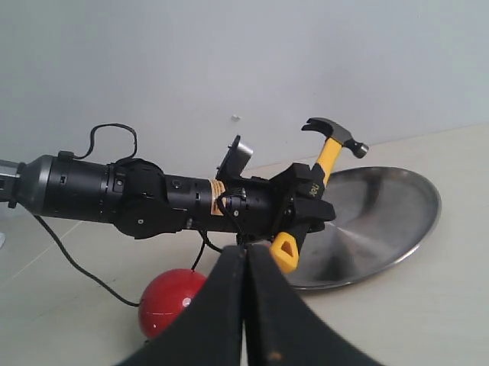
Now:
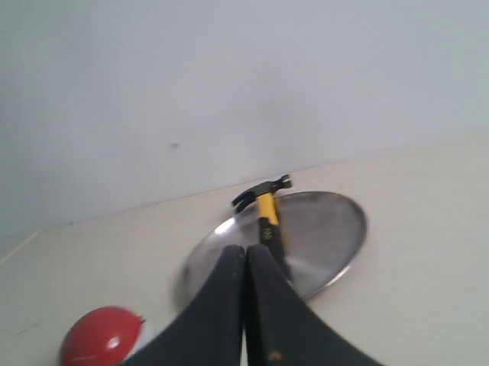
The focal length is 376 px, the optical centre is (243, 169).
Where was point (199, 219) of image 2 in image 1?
hidden
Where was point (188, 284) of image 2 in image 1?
hidden
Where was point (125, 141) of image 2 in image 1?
[192, 113]
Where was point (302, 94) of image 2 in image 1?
[374, 65]
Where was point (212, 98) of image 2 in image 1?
[277, 70]
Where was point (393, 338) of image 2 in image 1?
[464, 322]
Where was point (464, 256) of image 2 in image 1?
out of view
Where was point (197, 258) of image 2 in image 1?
hidden
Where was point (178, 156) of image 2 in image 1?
[241, 129]
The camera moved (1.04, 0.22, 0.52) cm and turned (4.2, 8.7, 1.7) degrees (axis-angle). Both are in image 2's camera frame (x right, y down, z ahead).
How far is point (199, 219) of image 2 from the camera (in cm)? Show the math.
In image 1: hidden, so can't triangulate
Depth ≈ 71.4 cm
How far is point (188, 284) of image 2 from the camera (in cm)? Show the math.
In image 1: hidden, so can't triangulate
Depth ≈ 53.4 cm
